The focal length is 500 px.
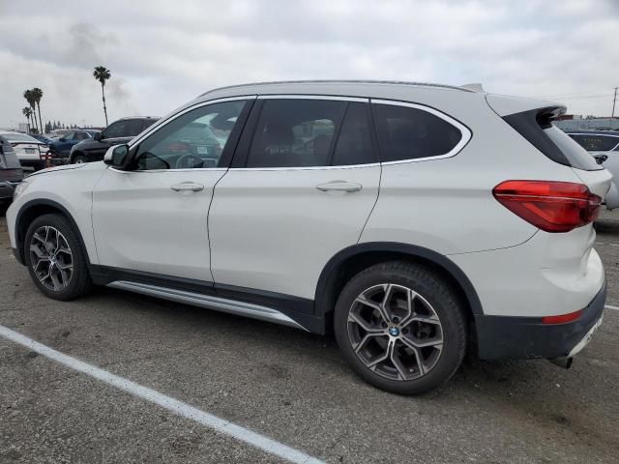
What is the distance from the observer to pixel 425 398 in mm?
2980

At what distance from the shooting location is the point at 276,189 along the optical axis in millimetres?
3176

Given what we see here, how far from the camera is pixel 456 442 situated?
2562 mm

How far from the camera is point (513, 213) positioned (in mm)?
2523

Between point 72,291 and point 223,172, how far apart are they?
2.01 m

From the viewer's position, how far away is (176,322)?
4.11 meters

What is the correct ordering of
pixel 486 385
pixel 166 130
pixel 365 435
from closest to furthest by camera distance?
pixel 365 435, pixel 486 385, pixel 166 130

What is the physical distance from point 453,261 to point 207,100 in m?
2.16

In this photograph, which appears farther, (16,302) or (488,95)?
(16,302)

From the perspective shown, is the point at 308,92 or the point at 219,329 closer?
the point at 308,92

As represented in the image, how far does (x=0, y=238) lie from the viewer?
741 centimetres

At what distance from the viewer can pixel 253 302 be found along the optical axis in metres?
3.39

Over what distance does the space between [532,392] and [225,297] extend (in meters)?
2.09

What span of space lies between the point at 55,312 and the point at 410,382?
3.05 meters

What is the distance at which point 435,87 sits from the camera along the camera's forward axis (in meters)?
2.98

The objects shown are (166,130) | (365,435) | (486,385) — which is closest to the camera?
(365,435)

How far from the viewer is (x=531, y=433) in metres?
2.65

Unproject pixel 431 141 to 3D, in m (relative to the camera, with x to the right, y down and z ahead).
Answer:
(0.69, -0.51, 2.83)

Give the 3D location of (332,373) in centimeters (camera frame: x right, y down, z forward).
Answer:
(15, 93, 328)

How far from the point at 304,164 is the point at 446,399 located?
1673 millimetres

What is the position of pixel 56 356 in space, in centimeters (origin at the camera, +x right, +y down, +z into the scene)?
(-173, 85, 342)

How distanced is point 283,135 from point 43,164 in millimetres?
15778

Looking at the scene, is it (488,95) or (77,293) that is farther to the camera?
(77,293)
